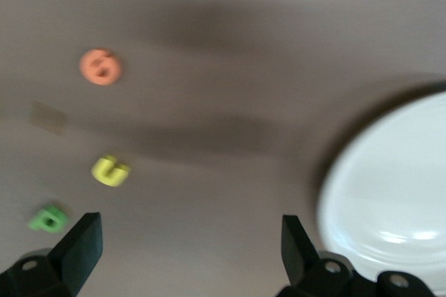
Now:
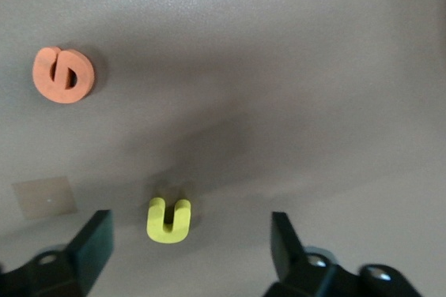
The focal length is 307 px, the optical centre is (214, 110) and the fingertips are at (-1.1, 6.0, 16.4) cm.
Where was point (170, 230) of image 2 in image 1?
[108, 176]
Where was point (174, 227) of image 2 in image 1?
[112, 176]
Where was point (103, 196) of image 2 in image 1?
[79, 140]
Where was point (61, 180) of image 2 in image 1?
[63, 114]
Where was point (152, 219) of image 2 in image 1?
[98, 165]
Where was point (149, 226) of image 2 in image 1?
[94, 167]
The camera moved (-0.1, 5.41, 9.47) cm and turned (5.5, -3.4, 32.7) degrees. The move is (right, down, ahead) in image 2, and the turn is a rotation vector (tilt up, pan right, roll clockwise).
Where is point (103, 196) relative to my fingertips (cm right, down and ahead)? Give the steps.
Match in image 1: (79, 140)
Lens distortion: small
With the camera's turn undone = (79, 140) rotated by (-5.5, 3.4, -32.7) degrees = (142, 231)
Parallax in x = 142 − 103 = 39 px
Pixels from centre = 142 − 214 = -72 px
Depth = (focal length × move right − pixels from centre × move ahead) / parallax = (307 × (-0.1) − (-72) × 9.47) / 39 = (-30.7 − (-681.84)) / 39 = 651.14 / 39 = 16.7 cm
Right of the camera = (x − centre x) × depth / focal length = (103 − 214) × 16.7 / 307 = -6.0 cm
Down from the camera = (y − centre y) × depth / focal length = (196 − 110) × 16.7 / 307 = 4.7 cm
Offset = (right, down, depth) − fingertips = (-6.0, 4.7, 16.7) − (-1.1, 6.0, 16.4) = (-4.9, -1.3, 0.3) cm
Would the fingertips close on that exact spot? no
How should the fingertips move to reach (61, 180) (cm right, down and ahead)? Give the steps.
Match in image 1: (63, 114)
Lens distortion: small
With the camera's turn undone = (63, 114) rotated by (-5.5, 3.4, -32.7) degrees = (115, 217)
Parallax in x = 115 − 61 = 54 px
Pixels from centre = 115 − 214 = -99 px
Depth = (focal length × move right − pixels from centre × move ahead) / parallax = (307 × (-0.1) − (-99) × 9.47) / 54 = (-30.7 − (-937.53)) / 54 = 906.83 / 54 = 16.8 cm
Right of the camera = (x − centre x) × depth / focal length = (61 − 214) × 16.8 / 307 = -8.4 cm
Down from the camera = (y − centre y) × depth / focal length = (180 − 110) × 16.8 / 307 = 3.8 cm
Offset = (right, down, depth) − fingertips = (-8.4, 3.8, 16.8) − (-1.1, 6.0, 16.4) = (-7.3, -2.2, 0.4) cm
Would the fingertips close on that exact spot? no
